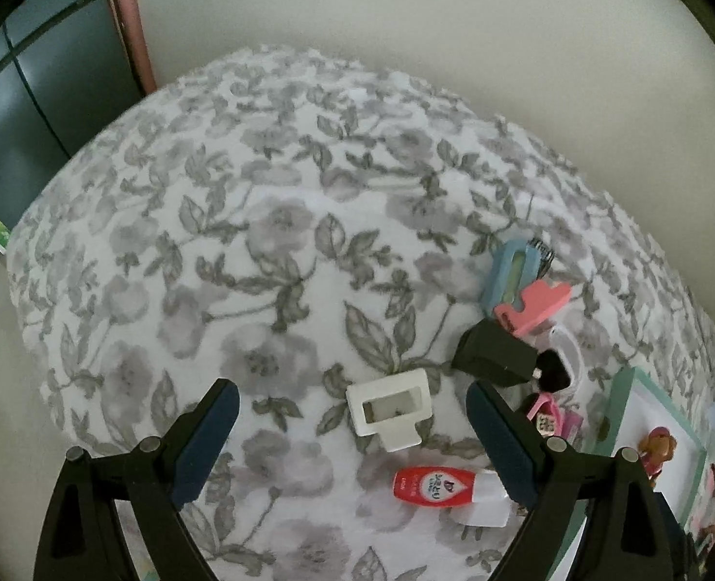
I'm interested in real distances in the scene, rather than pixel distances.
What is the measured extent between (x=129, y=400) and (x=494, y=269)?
0.323 m

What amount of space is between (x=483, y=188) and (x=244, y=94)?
0.374 meters

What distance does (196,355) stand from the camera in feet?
0.666

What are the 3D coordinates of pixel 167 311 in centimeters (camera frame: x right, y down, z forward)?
(-16.1, 1.7, 21.6)

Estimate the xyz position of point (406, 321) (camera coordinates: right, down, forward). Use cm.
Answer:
(3.8, 2.3, 22.6)

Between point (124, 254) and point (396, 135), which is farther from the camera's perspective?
point (396, 135)

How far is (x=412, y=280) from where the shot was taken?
0.241 meters

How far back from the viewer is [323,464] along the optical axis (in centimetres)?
17.7

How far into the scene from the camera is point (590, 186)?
32.9 centimetres

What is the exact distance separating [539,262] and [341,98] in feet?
1.106

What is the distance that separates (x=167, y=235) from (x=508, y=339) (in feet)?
1.018

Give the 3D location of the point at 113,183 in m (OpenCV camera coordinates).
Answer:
(-0.328, -0.149, 0.284)

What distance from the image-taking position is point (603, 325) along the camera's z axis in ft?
0.767

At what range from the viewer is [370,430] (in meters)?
0.173

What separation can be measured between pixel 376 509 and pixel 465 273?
0.201 meters

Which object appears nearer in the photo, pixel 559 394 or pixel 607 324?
pixel 559 394

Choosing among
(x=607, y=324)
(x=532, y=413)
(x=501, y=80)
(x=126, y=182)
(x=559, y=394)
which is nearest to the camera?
(x=532, y=413)

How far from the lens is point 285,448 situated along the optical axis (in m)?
0.180

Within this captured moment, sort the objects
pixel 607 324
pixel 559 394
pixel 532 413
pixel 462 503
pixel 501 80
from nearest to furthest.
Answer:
pixel 462 503, pixel 532 413, pixel 559 394, pixel 607 324, pixel 501 80

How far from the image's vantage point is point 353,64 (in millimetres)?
424

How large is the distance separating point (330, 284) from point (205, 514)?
208 millimetres

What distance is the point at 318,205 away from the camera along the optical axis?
0.878 feet

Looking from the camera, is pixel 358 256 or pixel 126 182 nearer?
pixel 358 256
